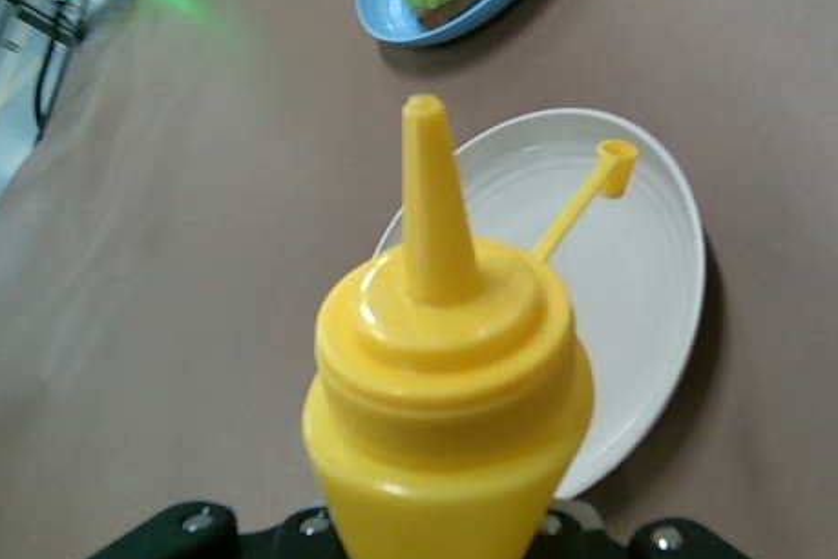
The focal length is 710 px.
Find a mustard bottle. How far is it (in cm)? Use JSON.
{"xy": [448, 410], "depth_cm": 8.9}
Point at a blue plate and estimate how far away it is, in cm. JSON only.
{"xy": [386, 17], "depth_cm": 52.0}
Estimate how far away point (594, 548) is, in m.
0.12
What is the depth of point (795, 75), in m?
0.32
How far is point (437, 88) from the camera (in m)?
0.47
